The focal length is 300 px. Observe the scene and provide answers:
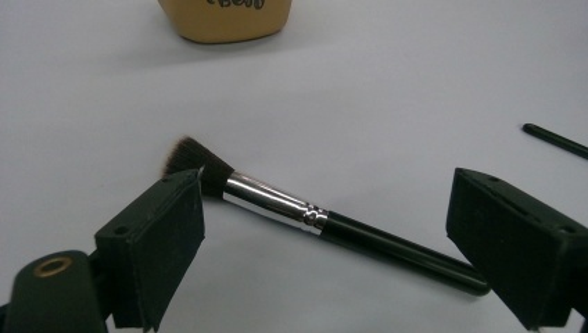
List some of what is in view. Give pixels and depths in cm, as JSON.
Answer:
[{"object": "thick makeup brush", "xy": [291, 208], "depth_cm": 13.2}]

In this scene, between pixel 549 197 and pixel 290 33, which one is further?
pixel 290 33

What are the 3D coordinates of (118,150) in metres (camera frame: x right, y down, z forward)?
(-0.086, -0.007, 0.147)

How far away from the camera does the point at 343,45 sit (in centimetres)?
21.3

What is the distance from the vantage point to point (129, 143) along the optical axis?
150mm

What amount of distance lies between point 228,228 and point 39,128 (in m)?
0.110

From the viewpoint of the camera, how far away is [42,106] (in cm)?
15.6

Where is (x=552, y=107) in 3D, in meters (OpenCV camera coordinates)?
(0.174, -0.039, 0.201)

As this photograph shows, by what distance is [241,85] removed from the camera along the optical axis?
18.0cm

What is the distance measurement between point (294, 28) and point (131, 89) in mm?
118

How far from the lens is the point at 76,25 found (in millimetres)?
194

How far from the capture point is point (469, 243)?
0.289 ft

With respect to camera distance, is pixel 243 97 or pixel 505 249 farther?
pixel 243 97

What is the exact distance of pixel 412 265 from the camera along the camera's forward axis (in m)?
0.126

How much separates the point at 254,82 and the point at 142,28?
89mm

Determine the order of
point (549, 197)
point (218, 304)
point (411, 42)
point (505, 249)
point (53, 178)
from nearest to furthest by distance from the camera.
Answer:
1. point (505, 249)
2. point (218, 304)
3. point (53, 178)
4. point (549, 197)
5. point (411, 42)

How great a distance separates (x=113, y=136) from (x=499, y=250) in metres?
0.166

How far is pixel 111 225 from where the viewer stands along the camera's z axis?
6.4 cm
